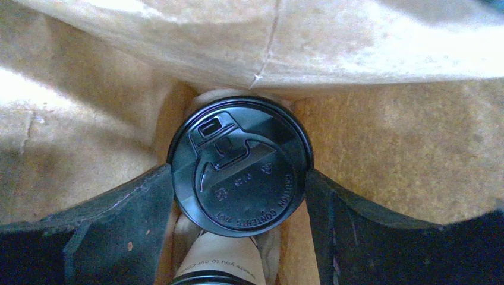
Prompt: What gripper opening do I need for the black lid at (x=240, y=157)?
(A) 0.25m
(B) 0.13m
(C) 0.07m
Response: C

